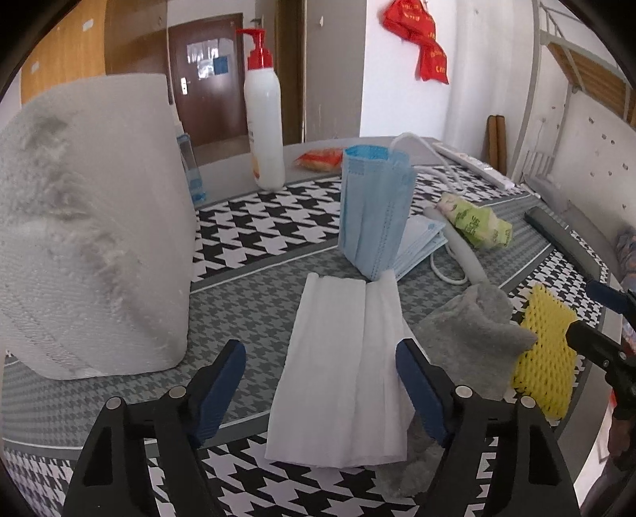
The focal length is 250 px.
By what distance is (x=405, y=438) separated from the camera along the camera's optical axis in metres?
0.09

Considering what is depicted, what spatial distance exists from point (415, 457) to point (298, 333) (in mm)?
92

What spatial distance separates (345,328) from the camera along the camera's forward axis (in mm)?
140

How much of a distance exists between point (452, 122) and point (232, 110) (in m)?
2.90

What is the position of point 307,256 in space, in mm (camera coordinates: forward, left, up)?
(198, 10, 16)

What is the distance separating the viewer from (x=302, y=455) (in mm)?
94

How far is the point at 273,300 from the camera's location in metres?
0.17

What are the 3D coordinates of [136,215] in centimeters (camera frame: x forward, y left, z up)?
(9.5, 9.2, 3.1)

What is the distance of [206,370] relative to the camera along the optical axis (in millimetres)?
81

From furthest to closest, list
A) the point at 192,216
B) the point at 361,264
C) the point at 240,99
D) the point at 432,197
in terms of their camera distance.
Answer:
the point at 240,99, the point at 432,197, the point at 192,216, the point at 361,264

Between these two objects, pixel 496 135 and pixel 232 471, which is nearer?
pixel 232 471

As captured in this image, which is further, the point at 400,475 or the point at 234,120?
the point at 234,120

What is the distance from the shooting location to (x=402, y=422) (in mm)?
96

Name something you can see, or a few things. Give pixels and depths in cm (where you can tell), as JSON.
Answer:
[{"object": "folded white tissue", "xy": [342, 370], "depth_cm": 12.3}, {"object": "white foam block", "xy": [88, 223]}, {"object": "yellow foam net", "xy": [545, 354]}, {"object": "grey sock", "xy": [469, 342], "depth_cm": 13.1}]

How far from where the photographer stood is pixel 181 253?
162 mm

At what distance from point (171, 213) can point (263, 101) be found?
14.6cm

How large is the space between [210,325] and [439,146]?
1.653 ft

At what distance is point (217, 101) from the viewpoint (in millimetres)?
2547
